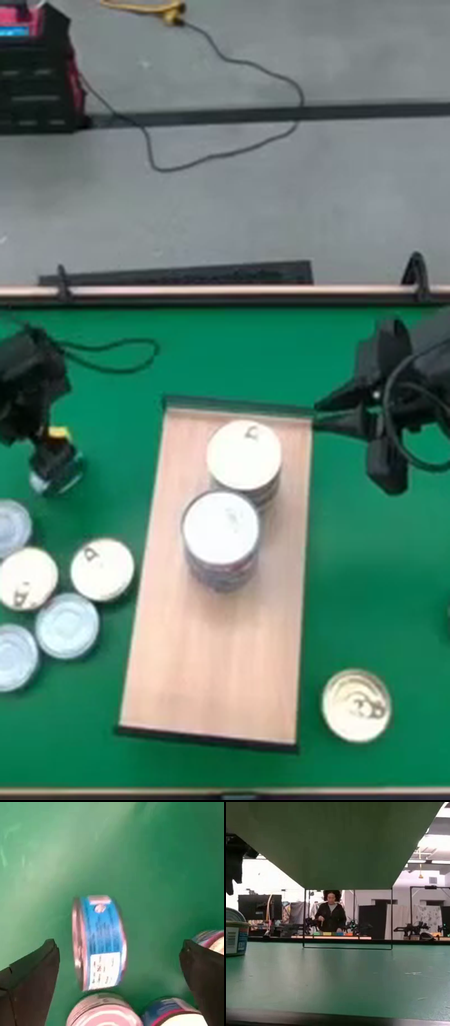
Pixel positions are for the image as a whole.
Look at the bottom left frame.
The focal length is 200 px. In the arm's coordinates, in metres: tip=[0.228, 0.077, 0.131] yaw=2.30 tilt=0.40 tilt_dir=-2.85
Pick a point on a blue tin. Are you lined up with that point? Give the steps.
Blue tin: at (99, 942)
Going straight down, the gripper lands at: (106, 942)
Offset right in the picture ≈ -0.005 m
Offset up in the picture ≈ 0.000 m
Picture right, in the arm's axes = (cos(yaw), sin(yaw)) = (cos(2.30), sin(2.30)) = (-0.666, 0.746)
Picture up, in the arm's axes = (-sin(yaw), cos(yaw)) = (-0.746, -0.666)
Move = offset right × picture right + offset up × picture up = -0.005 × (-0.666, 0.746) + 0.000 × (-0.746, -0.666) = (0.003, -0.004) m
Target = tip + move = (0.228, 0.077) + (0.003, -0.004) = (0.231, 0.073) m
Length of the move = √(0.003² + (-0.004)²) = 0.005 m
Lined up (within 0.02 m)? 0.005 < 0.02, so yes
